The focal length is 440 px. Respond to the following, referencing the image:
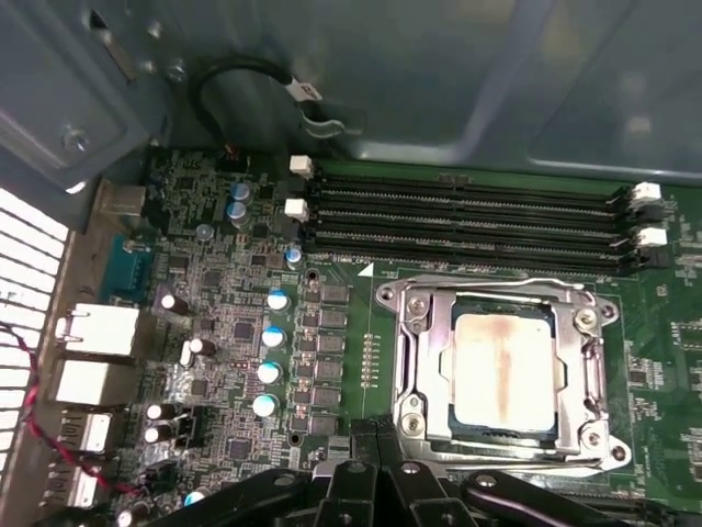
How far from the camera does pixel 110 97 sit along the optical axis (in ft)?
0.423

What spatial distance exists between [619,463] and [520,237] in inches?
3.80

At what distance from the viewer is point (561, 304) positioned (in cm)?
18.0

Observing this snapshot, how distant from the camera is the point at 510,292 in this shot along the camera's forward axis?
182 millimetres

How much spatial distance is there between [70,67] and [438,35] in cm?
10.6

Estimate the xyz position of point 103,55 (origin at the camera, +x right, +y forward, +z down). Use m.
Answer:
(-0.069, 0.120, -0.059)

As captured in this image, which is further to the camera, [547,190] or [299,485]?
[547,190]

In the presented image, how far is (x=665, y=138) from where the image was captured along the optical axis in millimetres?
172

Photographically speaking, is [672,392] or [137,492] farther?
[672,392]

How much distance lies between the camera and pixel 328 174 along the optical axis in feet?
0.649

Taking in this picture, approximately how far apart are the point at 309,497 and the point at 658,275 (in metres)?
0.176

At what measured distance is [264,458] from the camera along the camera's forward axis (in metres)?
0.167

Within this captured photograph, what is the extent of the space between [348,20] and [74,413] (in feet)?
0.538

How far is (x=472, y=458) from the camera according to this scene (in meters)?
0.166

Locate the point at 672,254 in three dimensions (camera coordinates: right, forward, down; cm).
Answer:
(14.4, 19.2, -0.6)

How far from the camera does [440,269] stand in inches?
7.41

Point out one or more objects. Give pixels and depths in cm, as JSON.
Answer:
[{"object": "cpu cover", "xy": [498, 294], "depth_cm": 18.1}]

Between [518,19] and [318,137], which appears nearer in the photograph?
[518,19]
